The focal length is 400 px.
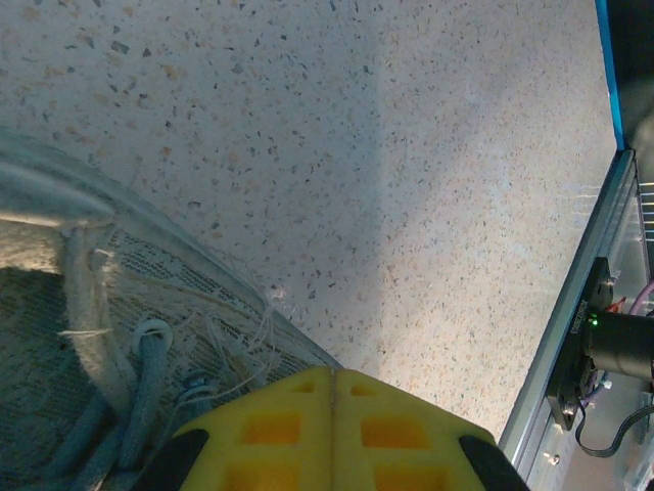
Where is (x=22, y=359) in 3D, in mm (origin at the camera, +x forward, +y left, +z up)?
(79, 61, -23)

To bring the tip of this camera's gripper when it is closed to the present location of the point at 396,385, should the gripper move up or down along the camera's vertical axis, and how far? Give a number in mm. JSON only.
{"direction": "down", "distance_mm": 43}

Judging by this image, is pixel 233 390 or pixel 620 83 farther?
pixel 620 83

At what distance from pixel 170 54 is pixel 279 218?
0.226ft

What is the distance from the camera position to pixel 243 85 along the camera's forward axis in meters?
0.15

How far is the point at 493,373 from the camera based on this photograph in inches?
11.76

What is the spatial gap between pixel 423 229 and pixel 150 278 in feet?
0.57

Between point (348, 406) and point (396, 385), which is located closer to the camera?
point (348, 406)

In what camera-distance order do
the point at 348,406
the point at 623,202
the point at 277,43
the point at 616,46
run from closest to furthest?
the point at 348,406, the point at 277,43, the point at 616,46, the point at 623,202

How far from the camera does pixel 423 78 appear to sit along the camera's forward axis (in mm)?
225

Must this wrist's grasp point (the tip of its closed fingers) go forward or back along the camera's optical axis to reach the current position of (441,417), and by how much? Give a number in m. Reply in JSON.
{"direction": "back", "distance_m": 0.025}

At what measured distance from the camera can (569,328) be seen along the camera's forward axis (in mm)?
403

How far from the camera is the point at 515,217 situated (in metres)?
0.31

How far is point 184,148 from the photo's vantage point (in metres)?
0.13

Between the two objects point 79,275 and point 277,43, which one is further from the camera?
point 277,43

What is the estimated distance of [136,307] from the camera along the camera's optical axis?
83 mm

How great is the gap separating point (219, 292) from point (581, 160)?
45.5 cm

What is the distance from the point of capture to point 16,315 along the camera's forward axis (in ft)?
0.26

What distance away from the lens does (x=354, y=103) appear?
188 millimetres

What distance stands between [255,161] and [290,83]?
1.48 inches

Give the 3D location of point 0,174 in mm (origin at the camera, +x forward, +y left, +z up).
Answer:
(68, 56, 12)

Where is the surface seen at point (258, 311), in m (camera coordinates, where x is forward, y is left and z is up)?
(0.105, 0.018, -0.017)

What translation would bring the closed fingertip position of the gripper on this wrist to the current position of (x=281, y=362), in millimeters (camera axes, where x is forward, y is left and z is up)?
(14, 14, 2)

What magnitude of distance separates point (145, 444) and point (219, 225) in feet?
0.26

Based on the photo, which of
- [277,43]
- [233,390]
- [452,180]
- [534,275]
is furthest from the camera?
[534,275]

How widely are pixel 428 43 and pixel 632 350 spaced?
34.7 cm

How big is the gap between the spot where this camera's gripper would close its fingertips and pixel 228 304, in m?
0.03
